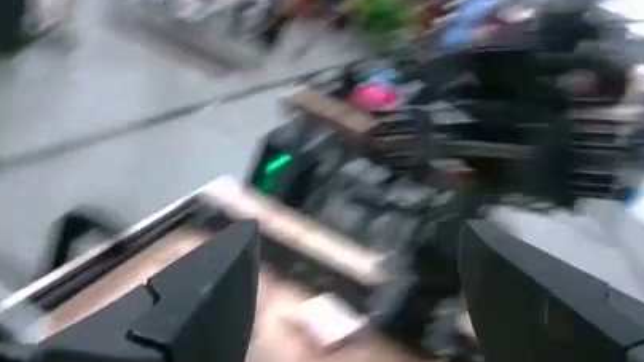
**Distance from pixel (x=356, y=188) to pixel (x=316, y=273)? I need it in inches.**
Approximately 83.3 in

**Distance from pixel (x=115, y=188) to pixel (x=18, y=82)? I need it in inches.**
Approximately 47.6 in

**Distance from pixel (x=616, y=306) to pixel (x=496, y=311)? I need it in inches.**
Approximately 0.9 in

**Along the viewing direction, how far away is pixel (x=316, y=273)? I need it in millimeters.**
Approximately 784 mm

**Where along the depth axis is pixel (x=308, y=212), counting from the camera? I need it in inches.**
Approximately 105.0 in

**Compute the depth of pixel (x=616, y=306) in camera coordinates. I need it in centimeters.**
Approximately 7.1 cm

